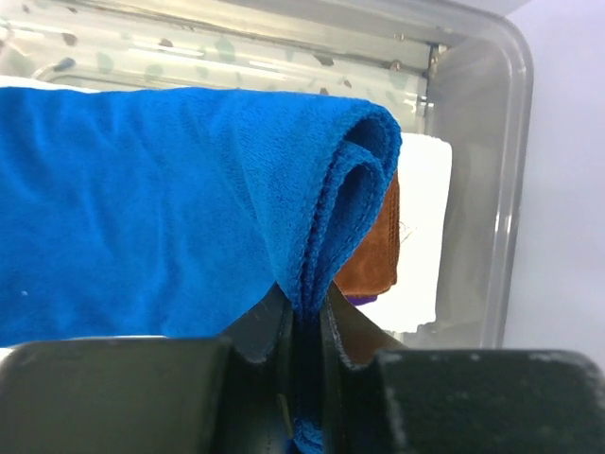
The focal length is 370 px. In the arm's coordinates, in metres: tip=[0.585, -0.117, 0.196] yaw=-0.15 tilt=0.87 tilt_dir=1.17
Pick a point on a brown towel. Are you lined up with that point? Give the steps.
Brown towel: pixel (369, 274)
Where the gripper would land if lowered vertically: (263, 254)
Error right in the image ≈ 0.086 m
Error up in the image ≈ -0.020 m
Image right, in the arm's axes = (cos(yaw), sin(yaw)) = (cos(-0.15), sin(-0.15)) = (0.989, -0.149)
Image up, in the arm's axes = (-sin(yaw), cos(yaw)) = (0.149, 0.989)
Move = error right × image right + error up × image up = 0.086 × (0.989, -0.149) + (-0.020) × (0.149, 0.989) = (0.082, -0.033) m
Target = tip + move = (0.585, -0.117) + (0.082, -0.033) = (0.667, -0.150) m
Distance to move = √(0.082² + (-0.033)²) = 0.088 m
Lined up (within 0.02 m)? 0.088 ≥ 0.02, so no
